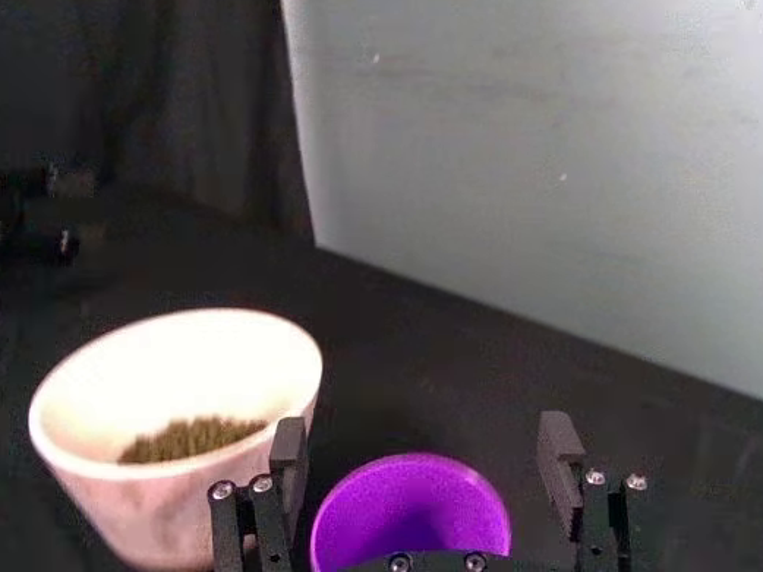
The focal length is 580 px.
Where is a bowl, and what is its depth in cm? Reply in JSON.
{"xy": [229, 363], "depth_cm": 34.1}
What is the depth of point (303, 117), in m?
1.04
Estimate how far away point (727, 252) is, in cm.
63.3
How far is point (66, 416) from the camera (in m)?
0.28
